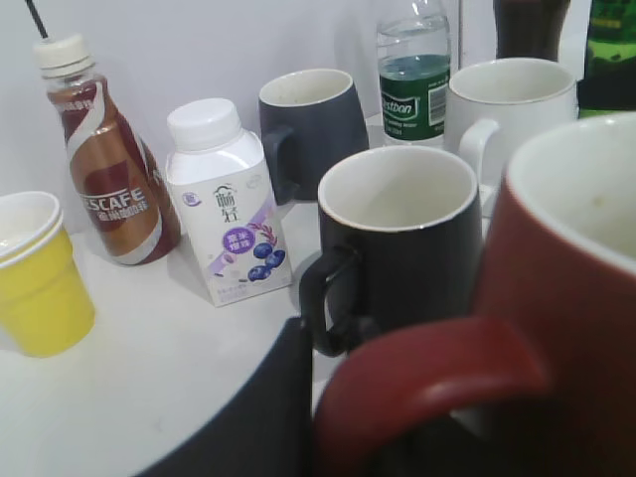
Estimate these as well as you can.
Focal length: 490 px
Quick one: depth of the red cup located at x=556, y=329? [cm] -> 7.4 centimeters.
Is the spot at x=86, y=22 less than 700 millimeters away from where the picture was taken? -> Yes.
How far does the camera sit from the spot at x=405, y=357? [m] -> 0.073 meters.
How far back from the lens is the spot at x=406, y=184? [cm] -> 28.6 centimeters.
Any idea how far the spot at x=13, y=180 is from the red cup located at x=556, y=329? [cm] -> 41.4 centimeters.
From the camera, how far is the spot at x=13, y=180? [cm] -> 38.3 centimeters.
